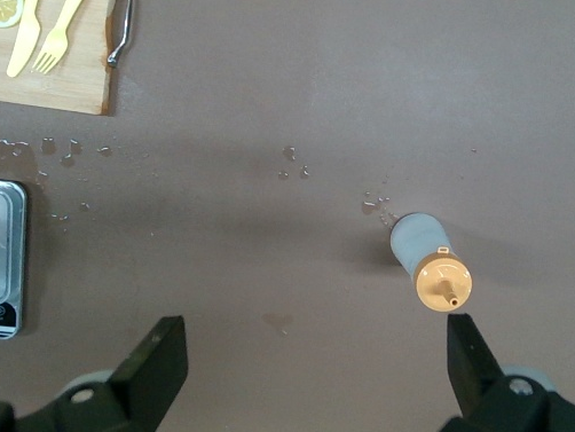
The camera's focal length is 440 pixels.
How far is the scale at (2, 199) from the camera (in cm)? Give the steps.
Real span ≈ 20.2 cm
Edges: (2, 181), (2, 338)
Span in pixels = 338 - 181 = 157 px
Distance = focal length * real span / span in pixels = 440 * 20.2 / 157 = 56.6 cm
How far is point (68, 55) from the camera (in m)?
0.532
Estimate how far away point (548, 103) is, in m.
0.562
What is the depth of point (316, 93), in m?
0.558
